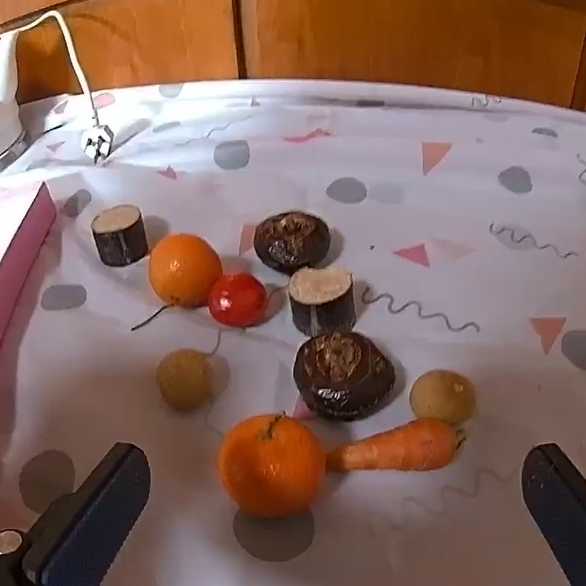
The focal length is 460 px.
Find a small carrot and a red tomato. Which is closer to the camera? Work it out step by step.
Small carrot: at (424, 443), depth ≈ 16.9 cm
Red tomato: at (235, 297), depth ≈ 22.5 cm
Compare the depths: 16.9 < 22.5
Answer: small carrot
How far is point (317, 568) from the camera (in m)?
0.146
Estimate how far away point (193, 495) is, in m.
0.165
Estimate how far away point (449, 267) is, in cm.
27.6
